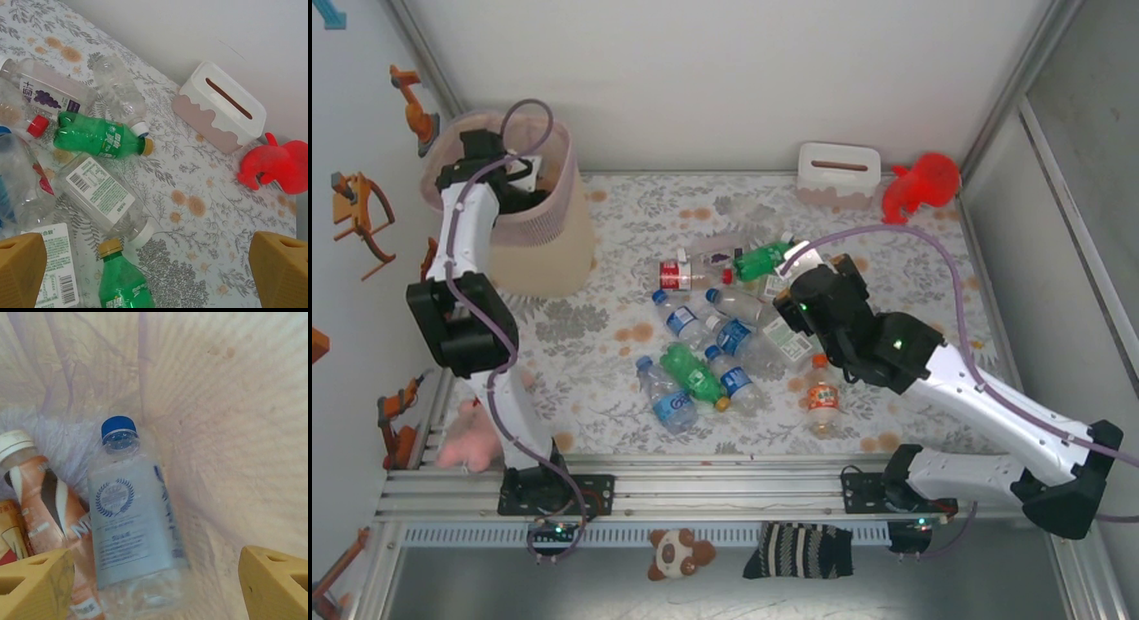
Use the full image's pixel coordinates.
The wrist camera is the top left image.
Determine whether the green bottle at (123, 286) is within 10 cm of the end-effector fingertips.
no
